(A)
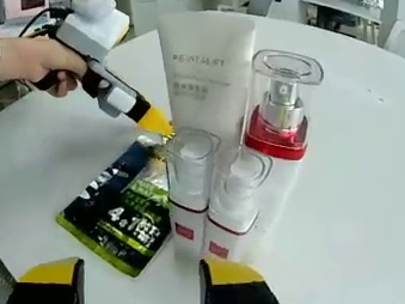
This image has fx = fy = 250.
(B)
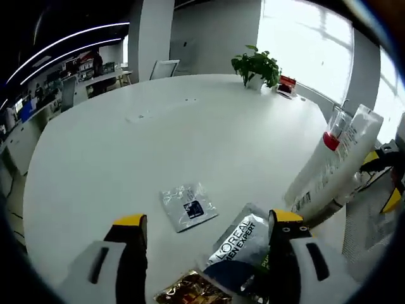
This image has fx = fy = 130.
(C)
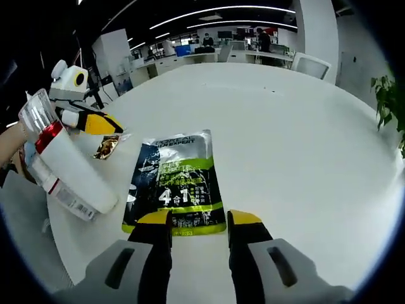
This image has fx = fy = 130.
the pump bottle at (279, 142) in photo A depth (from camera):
13 centimeters
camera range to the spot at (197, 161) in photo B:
24 centimeters
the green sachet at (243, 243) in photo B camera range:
13 centimeters
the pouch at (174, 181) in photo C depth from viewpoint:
16 centimeters
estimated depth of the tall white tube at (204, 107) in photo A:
15 centimeters
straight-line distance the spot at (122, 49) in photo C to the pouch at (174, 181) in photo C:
484 centimeters
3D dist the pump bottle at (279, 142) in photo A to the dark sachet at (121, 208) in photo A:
18 centimeters
